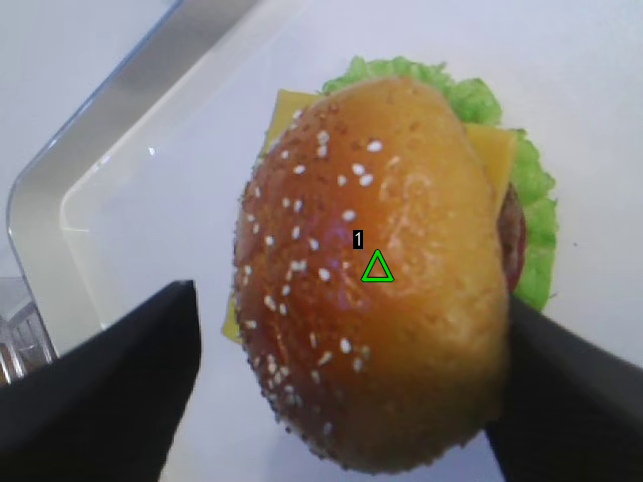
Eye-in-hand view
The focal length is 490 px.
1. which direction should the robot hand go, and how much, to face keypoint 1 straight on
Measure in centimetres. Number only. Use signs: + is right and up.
+0.8, +3.2
